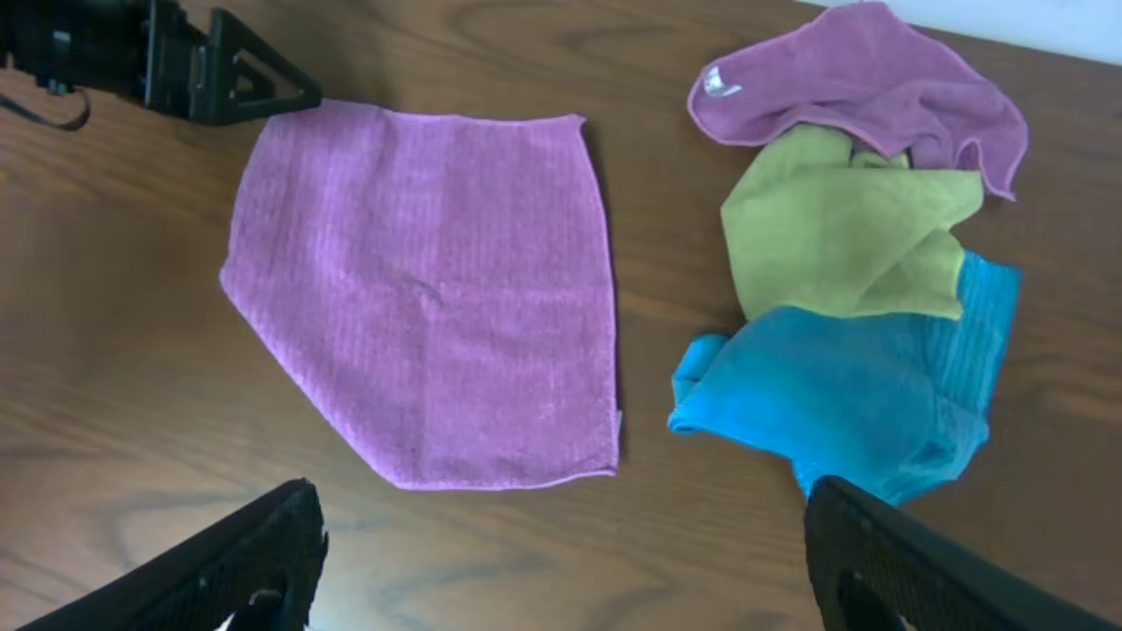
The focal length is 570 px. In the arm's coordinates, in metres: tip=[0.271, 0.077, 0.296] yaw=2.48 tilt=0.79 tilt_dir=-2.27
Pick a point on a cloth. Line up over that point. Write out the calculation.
Cloth: at (418, 269)
Going straight down, the gripper lands at: (540, 524)
Offset right in the picture: about -0.097 m
Offset up in the picture: about 0.183 m
Picture right, in the arm's axes = (cos(yaw), sin(yaw)) = (cos(2.48), sin(2.48)) = (-0.789, 0.614)
Picture up, in the arm's axes = (-sin(yaw), cos(yaw)) = (-0.614, -0.789)
Move = offset right * picture right + offset up * picture up = -0.097 * (-0.789, 0.614) + 0.183 * (-0.614, -0.789) = (-0.036, -0.204) m
New position = tip + move = (0.271, 0.077) + (-0.036, -0.204) = (0.235, -0.127) m
Distance to move = sqrt((-0.036)^2 + (-0.204)^2) = 0.207 m
Lined up already (within 0.02 m)? 0.207 >= 0.02, so no
